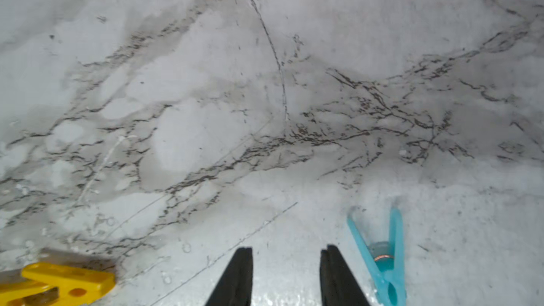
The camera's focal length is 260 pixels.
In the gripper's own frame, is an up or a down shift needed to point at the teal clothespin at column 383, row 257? down
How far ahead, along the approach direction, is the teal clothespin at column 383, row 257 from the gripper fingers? approx. 0.038 meters
